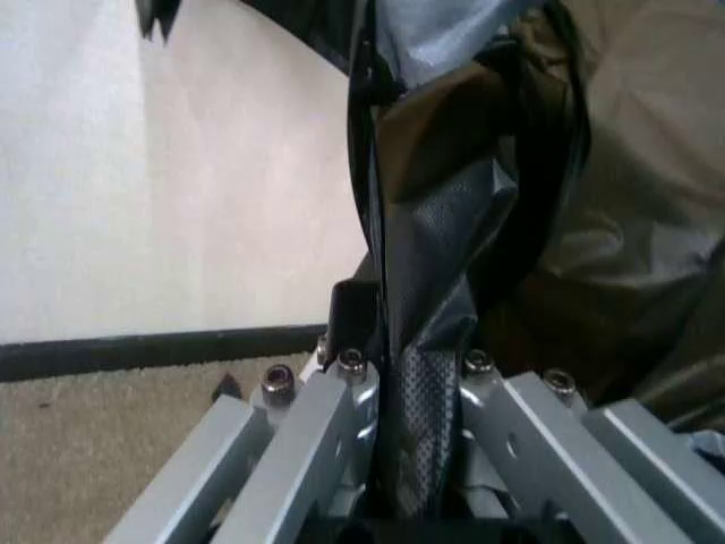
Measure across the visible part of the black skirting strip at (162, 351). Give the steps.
True span ≈ 4.3 cm
Edges: (161, 334), (164, 366)
Span in pixels = √((164 - 161)² + (366 - 334)²) = 32 px
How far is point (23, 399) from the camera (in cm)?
44.4
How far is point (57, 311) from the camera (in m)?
0.42
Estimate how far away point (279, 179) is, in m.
0.43
